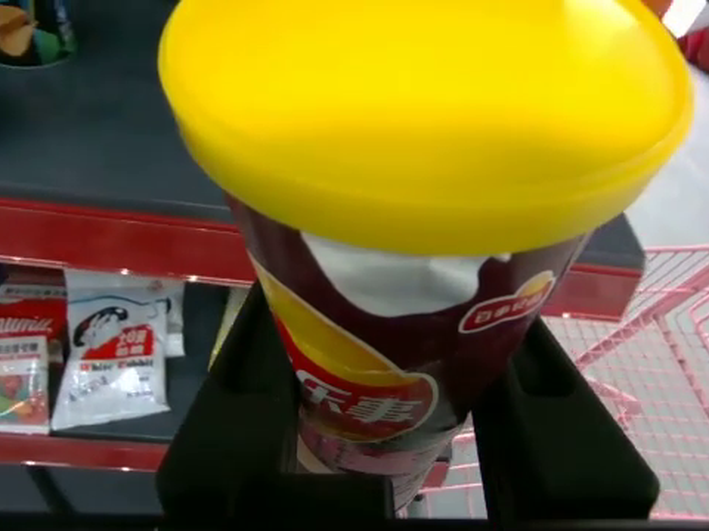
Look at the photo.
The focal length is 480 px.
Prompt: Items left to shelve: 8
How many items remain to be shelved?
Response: 8 items

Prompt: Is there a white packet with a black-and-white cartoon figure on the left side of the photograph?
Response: Yes, such a packet is visible on the left side.

Prompt: depth from camera for the spot at pixel (671, 216)
Reply in plain English.
Response: That's 209 cm.

Prompt: Is the shelf near (43, 229) less than 20 cm away from where the picture was taken?
Response: no

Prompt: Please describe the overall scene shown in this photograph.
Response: A black gripper holds a tapered container with a yellow lid and a dark maroon label bearing Chinese characters. Behind it are dark shelves with red edges, on which several packaged goods are displayed. A pink wire basket or cart is visible on the right side.

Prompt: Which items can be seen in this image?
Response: The image shows a yellow-lidded container, a black gripper, dark shelves with red edges, packaged goods and a pink wire basket or cart.

